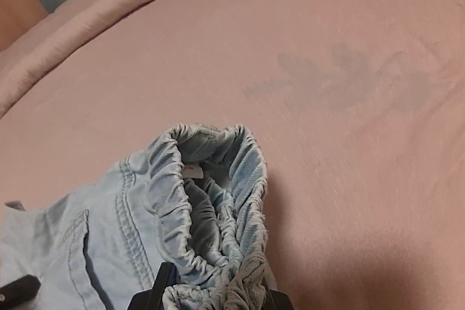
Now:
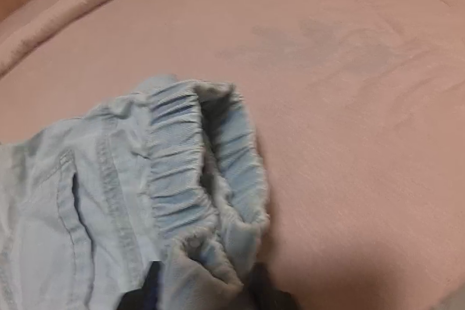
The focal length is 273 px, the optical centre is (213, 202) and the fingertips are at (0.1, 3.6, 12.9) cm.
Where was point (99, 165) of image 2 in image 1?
[119, 225]
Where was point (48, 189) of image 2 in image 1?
[63, 251]
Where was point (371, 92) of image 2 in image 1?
[420, 137]
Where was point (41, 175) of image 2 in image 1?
[62, 240]
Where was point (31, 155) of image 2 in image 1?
[55, 222]
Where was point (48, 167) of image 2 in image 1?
[66, 230]
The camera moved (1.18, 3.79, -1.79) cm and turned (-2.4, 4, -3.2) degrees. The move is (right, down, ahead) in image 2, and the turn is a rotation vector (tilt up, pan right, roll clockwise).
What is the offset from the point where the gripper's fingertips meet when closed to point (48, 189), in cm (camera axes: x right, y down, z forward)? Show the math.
Same point in image 1: (63, 251)
Lens distortion: too large to triangulate
Estimated depth ≈ 16.5 cm
Right of the camera ≈ -11.6 cm
Down from the camera ≈ -0.9 cm
Offset = (right, down, depth) - fingertips = (-11.6, -0.9, 16.5) - (0.1, 3.6, 12.9) = (-11.7, -4.5, 3.6) cm
If I closed now, would that point be between the fingertips? no
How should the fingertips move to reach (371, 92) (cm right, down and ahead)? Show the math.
Same point in image 1: (420, 137)
Lens distortion: too large to triangulate
Estimated depth ≈ 15.5 cm
Right of the camera ≈ 10.9 cm
Down from the camera ≈ -7.7 cm
Offset = (right, down, depth) - fingertips = (10.9, -7.7, 15.5) - (0.1, 3.6, 12.9) = (10.8, -11.3, 2.6) cm
If I closed now, would that point be between the fingertips? no
